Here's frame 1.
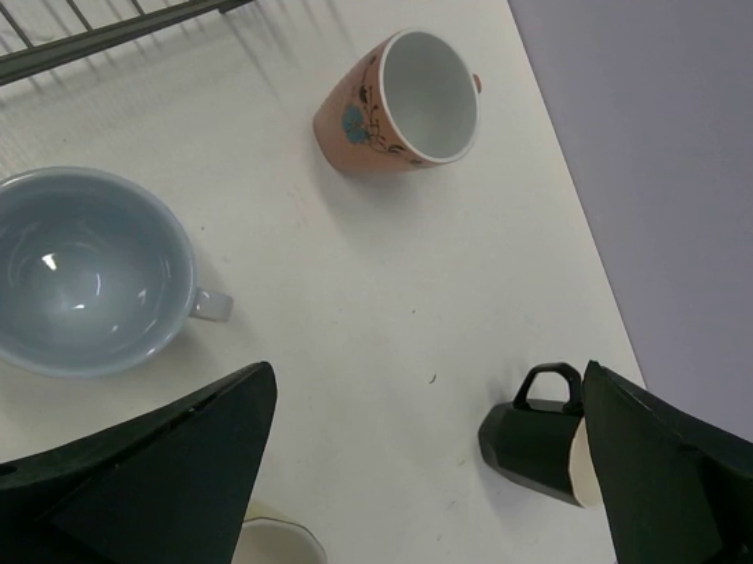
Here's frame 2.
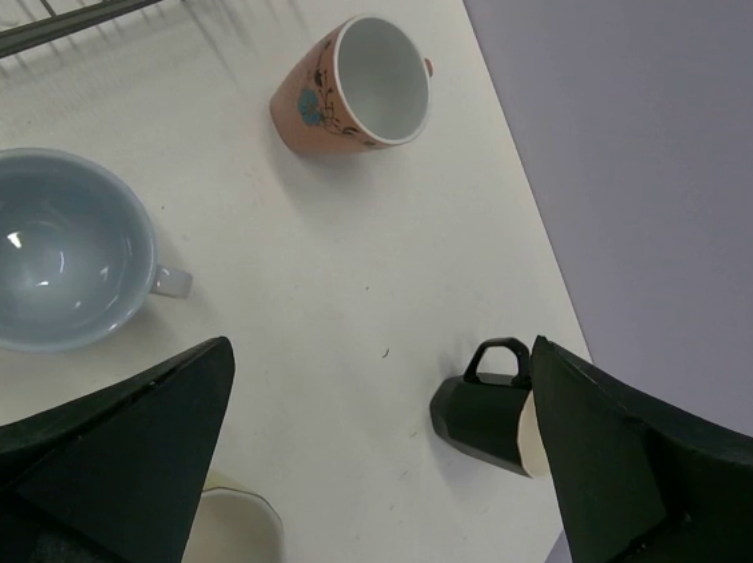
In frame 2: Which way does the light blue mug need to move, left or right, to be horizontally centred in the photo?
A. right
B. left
A. right
